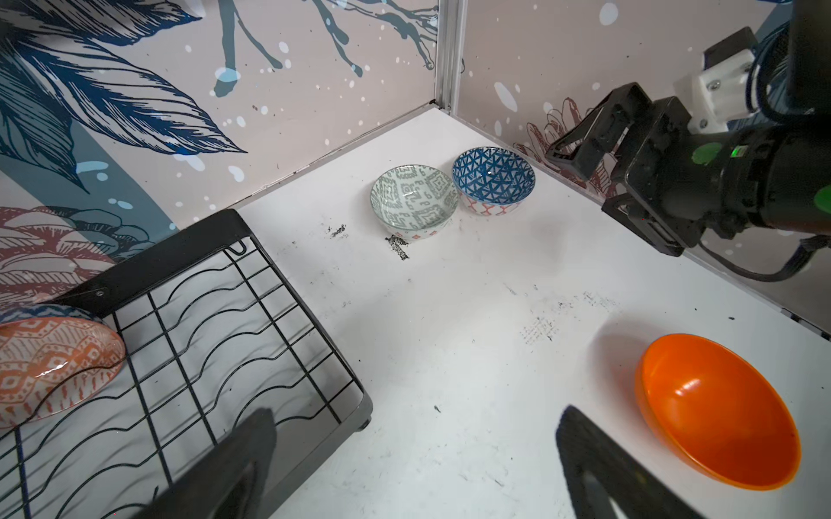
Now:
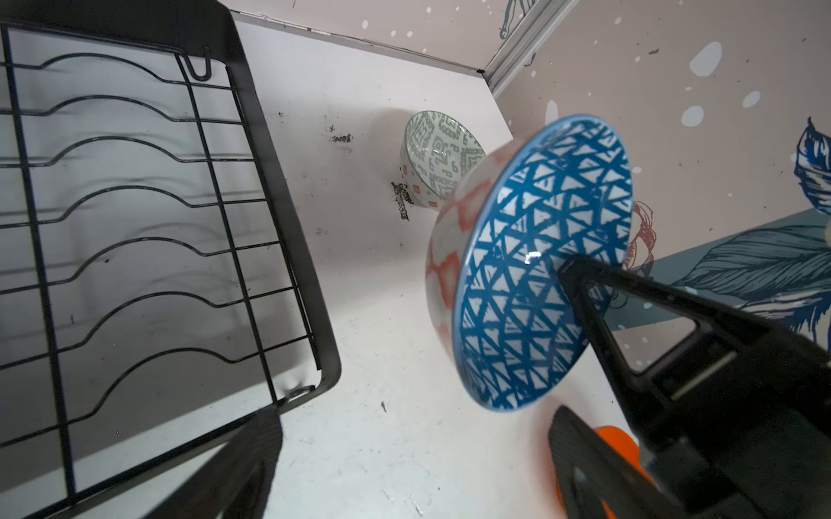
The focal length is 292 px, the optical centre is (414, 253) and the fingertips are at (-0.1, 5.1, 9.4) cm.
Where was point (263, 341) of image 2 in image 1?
[326, 395]
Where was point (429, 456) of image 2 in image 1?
[492, 435]
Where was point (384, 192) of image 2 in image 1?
[383, 247]
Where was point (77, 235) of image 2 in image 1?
[212, 382]
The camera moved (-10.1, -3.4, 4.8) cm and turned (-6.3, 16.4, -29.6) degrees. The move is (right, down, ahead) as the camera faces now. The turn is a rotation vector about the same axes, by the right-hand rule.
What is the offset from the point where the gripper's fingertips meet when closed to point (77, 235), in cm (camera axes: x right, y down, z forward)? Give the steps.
In image 1: (212, 382)
Lens distortion: small, but non-square pixels can throw off triangulation
Estimated depth ≈ 18.4 cm
Right of the camera = (x - centre x) × depth / focal length = (77 - 414) × 18.4 / 292 = -21.2 cm
Down from the camera = (y - centre y) × depth / focal length = (235 - 253) × 18.4 / 292 = -1.1 cm
From the fingertips = (right, down, depth) - fingertips = (-21.2, -1.1, 18.4) - (-0.1, 5.1, 9.4) = (-21.1, -6.2, 9.0) cm
Between the fingers? no
